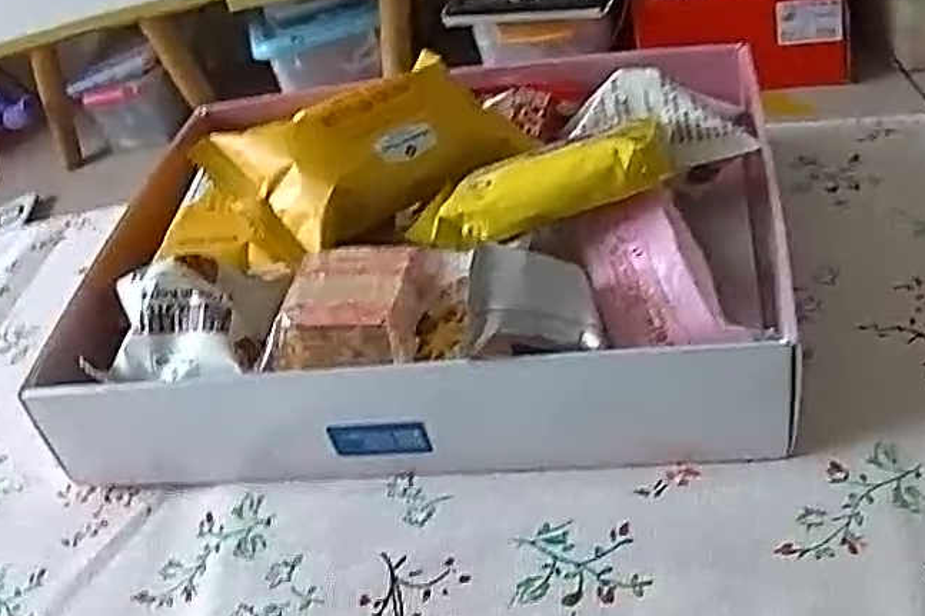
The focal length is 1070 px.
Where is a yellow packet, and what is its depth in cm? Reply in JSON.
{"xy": [501, 202], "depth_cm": 33.7}
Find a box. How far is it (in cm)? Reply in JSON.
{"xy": [794, 27], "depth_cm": 105.1}
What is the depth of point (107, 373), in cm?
34.6
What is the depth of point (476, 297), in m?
0.299
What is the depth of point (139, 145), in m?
1.233
